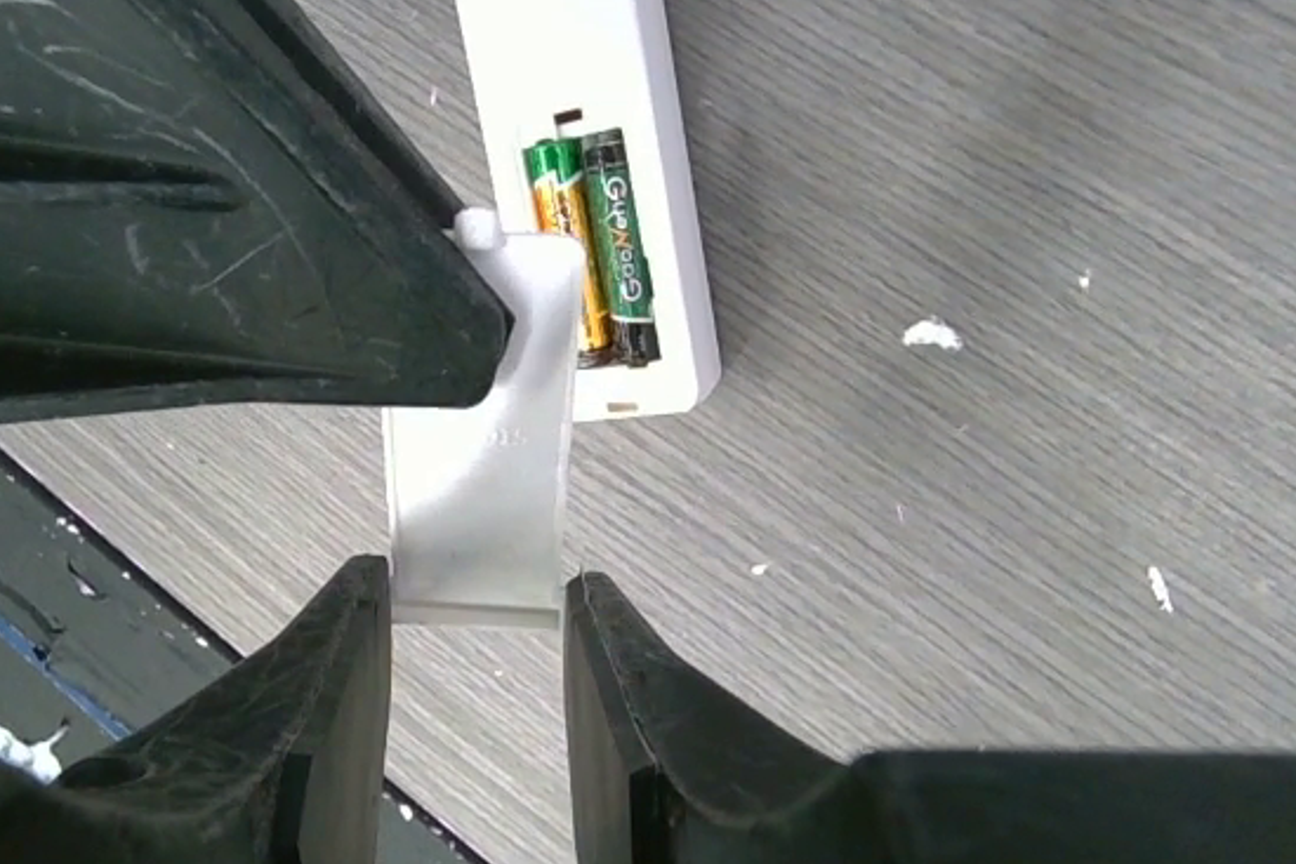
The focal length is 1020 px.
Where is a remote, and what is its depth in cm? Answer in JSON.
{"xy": [550, 3], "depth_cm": 18.7}
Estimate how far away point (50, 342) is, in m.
0.107
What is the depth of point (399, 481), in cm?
13.8
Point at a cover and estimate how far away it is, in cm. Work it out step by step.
Location: (486, 474)
Opposite edges: (382, 412), (570, 425)
Size in pixels = √((570 − 382)² + (425 − 412)²) = 188 px
Real size ≈ 2.5 cm
Distance from the camera = focal length × real size ÷ size in pixels = 1020 × 2.5 ÷ 188 = 13.6 cm
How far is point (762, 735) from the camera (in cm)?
8.4
